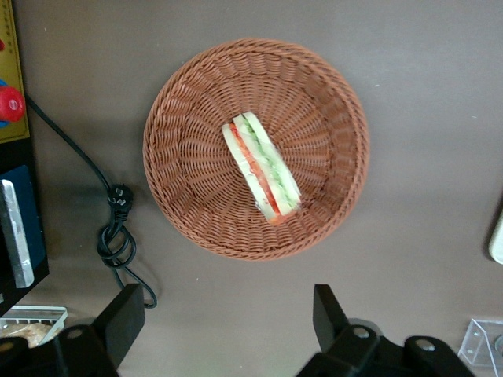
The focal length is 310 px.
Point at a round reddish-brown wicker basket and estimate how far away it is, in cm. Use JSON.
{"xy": [306, 106], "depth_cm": 41.2}
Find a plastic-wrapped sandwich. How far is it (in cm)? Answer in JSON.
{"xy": [268, 176], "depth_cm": 35.4}
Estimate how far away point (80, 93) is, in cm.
42.0
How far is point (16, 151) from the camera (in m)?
0.401
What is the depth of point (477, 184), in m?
0.464
